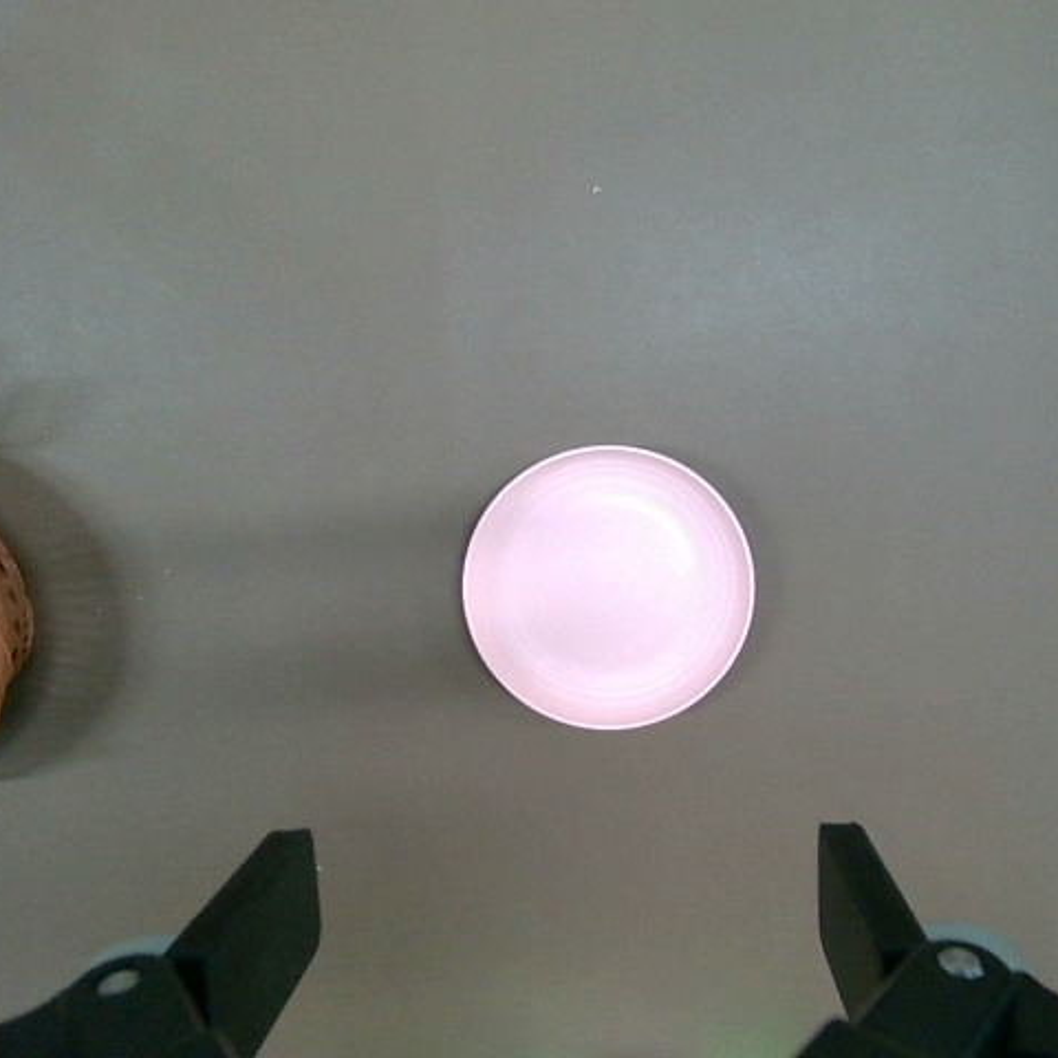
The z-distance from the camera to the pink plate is 59.2 cm.
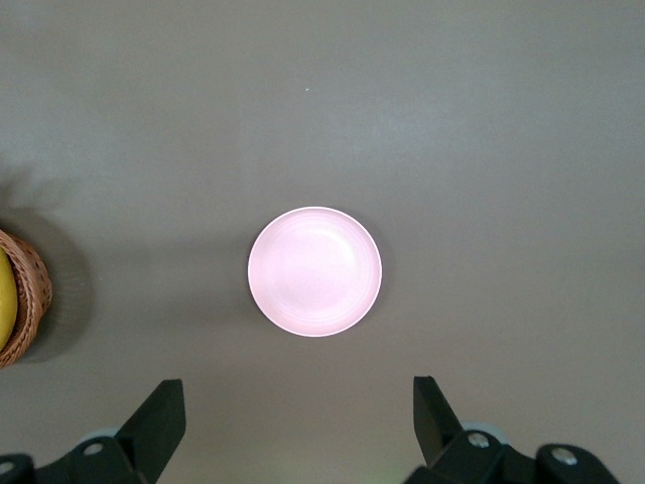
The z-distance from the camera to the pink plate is 59.1 cm.
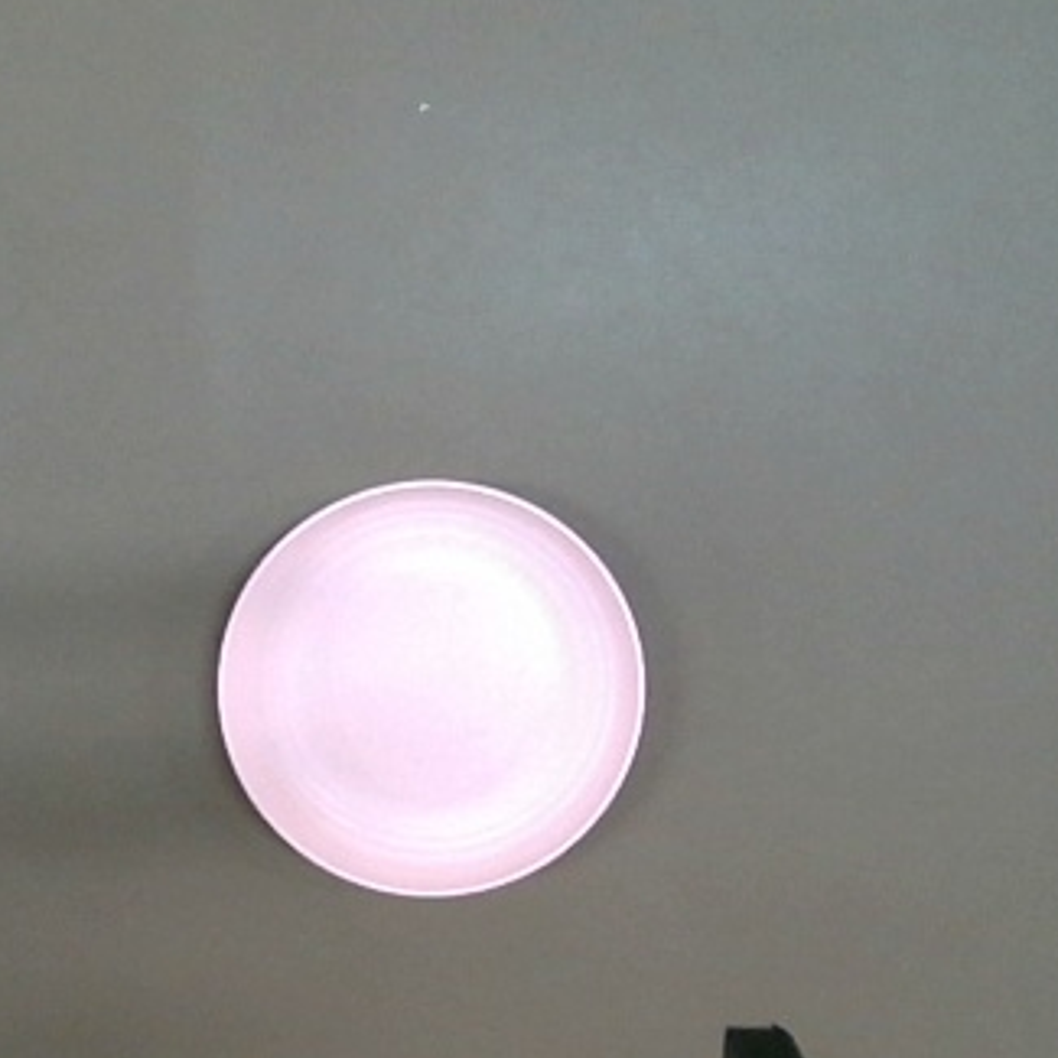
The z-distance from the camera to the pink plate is 59.7 cm.
